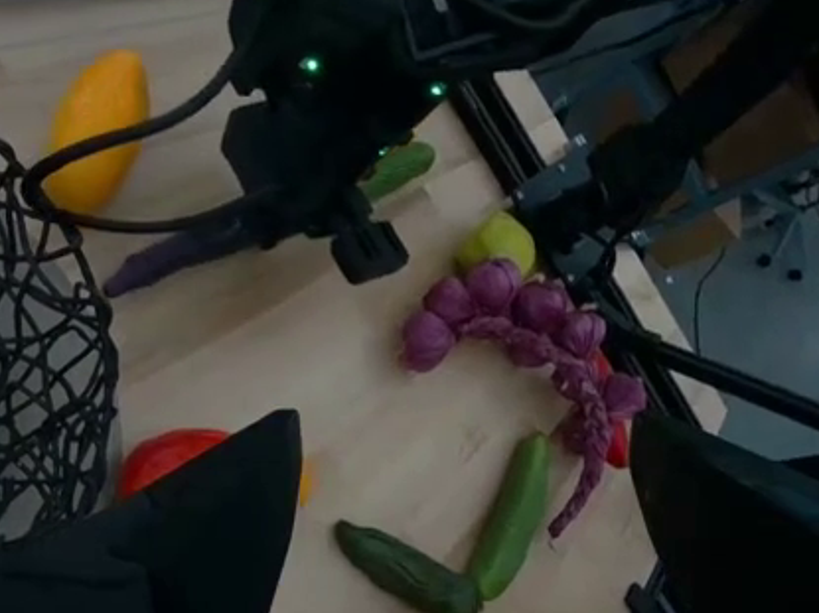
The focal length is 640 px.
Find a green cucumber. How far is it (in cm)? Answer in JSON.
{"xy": [514, 523], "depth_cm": 54.5}
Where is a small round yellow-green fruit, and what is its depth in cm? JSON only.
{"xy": [500, 239], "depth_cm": 59.9}
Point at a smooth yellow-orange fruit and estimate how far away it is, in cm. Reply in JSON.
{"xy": [105, 99], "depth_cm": 40.0}
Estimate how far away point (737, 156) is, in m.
2.29
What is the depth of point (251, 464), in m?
0.08
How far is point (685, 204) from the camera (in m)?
2.40
